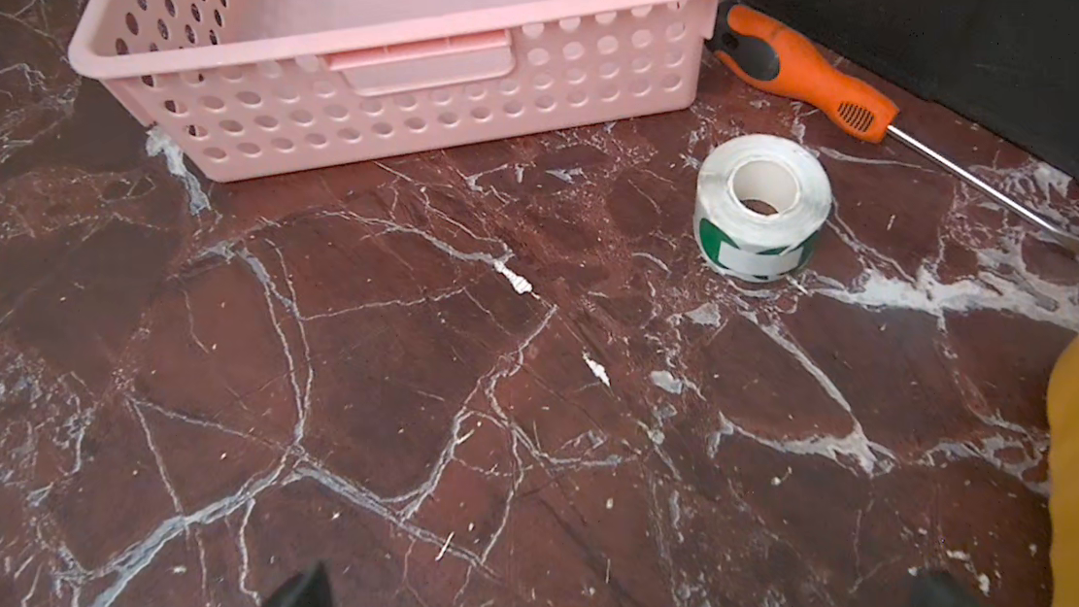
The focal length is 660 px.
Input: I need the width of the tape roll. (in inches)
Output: Maybe 2.1 in.
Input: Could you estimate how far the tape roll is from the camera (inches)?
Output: 10.1 in from the camera.
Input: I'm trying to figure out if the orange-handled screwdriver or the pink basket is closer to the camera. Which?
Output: The pink basket.
